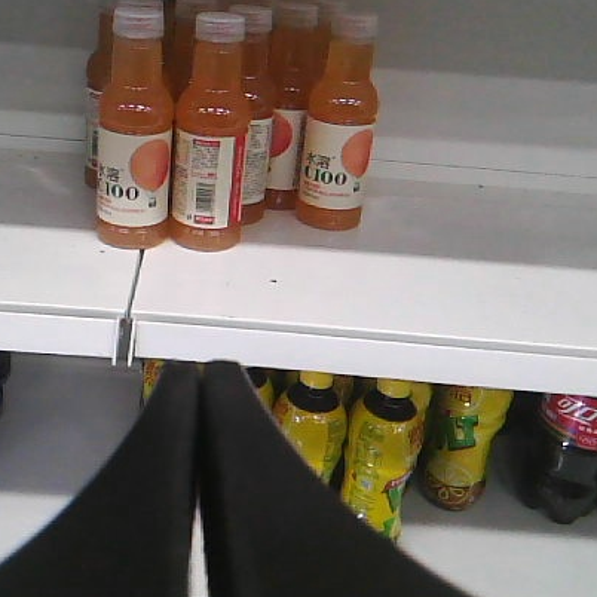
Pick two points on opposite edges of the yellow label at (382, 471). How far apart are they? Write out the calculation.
Real size ≈ 5.4 cm
Endpoints: (346, 463), (407, 477)
Apparent size = sqrt((407 - 346)^2 + (477 - 463)^2) = 63 px
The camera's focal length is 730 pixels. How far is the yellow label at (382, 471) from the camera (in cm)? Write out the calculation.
Depth = focal length * real size / apparent size = 730 * 5.4 / 63 = 62.6 cm
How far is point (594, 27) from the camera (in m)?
0.77
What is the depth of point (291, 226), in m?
0.70
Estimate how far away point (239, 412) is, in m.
0.10
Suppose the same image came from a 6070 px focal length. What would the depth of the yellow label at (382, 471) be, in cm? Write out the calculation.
Depth = focal length * real size / apparent size = 6070 * 5.4 / 63 = 520.3 cm
